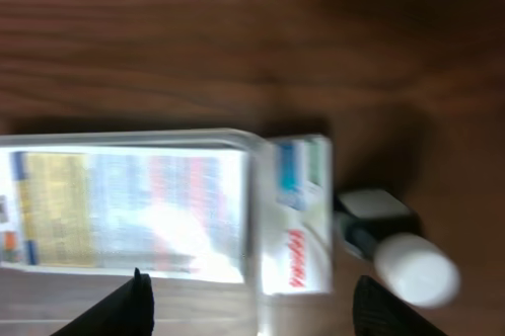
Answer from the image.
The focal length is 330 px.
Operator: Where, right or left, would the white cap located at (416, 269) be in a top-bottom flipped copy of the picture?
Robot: Right.
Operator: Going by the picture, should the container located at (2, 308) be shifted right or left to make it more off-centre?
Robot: Left.
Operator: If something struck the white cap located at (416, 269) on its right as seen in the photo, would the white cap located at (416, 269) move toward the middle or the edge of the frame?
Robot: The middle.
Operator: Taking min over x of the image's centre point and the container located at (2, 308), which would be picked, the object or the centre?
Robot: The object.
